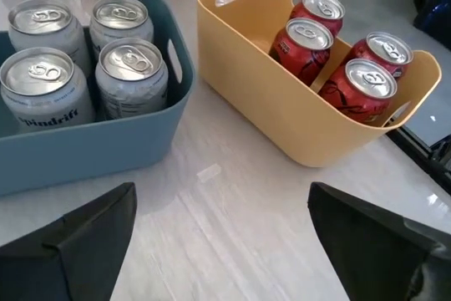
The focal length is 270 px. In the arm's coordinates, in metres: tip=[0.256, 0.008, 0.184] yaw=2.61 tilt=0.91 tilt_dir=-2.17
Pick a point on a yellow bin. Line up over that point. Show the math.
Yellow bin: pixel (286, 109)
Where the gripper would land: (196, 267)
Offset right in the image ≈ 0.095 m
Offset up in the image ≈ 0.156 m
Image right, in the arm's axes = (cos(yaw), sin(yaw)) = (cos(2.61), sin(2.61)) = (-0.862, 0.507)
Image up, in the arm's axes = (-sin(yaw), cos(yaw)) = (-0.507, -0.862)
Move = offset right · image right + offset up · image up = 0.095 · (-0.862, 0.507) + 0.156 · (-0.507, -0.862) = (-0.161, -0.086) m
Target = tip + move = (0.256, 0.008) + (-0.161, -0.086) = (0.095, -0.078) m
Length of the move = √((-0.161)² + (-0.086)²) = 0.183 m
Lined up before moving (within 0.02 m)? 0.183 ≥ 0.02, so no
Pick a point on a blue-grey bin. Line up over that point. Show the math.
Blue-grey bin: pixel (62, 168)
Where the gripper would land: (196, 267)
Offset right in the image ≈ -0.126 m
Offset up in the image ≈ 0.071 m
Image right, in the arm's axes = (cos(yaw), sin(yaw)) = (cos(2.61), sin(2.61)) = (-0.862, 0.507)
Image up, in the arm's axes = (-sin(yaw), cos(yaw)) = (-0.507, -0.862)
Move = offset right · image right + offset up · image up = -0.126 · (-0.862, 0.507) + 0.071 · (-0.507, -0.862) = (0.073, -0.125) m
Target = tip + move = (0.256, 0.008) + (0.073, -0.125) = (0.329, -0.117) m
Length of the move = √(0.073² + (-0.125)²) = 0.145 m
Lined up before moving (within 0.02 m)? 0.145 ≥ 0.02, so no
